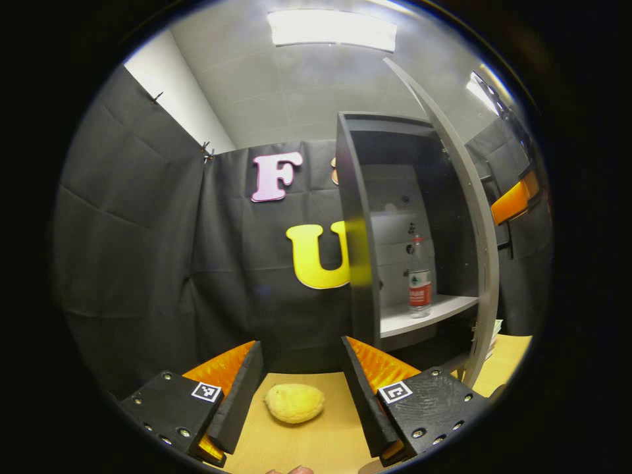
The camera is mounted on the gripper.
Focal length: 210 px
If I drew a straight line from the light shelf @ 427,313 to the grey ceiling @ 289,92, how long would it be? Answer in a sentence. The light shelf @ 427,313 and the grey ceiling @ 289,92 sit about 105.4 inches from each other.
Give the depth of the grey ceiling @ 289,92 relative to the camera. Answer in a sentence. The grey ceiling @ 289,92 lies at roughly 75.0 inches from the camera.
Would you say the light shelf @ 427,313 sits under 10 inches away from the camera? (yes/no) no
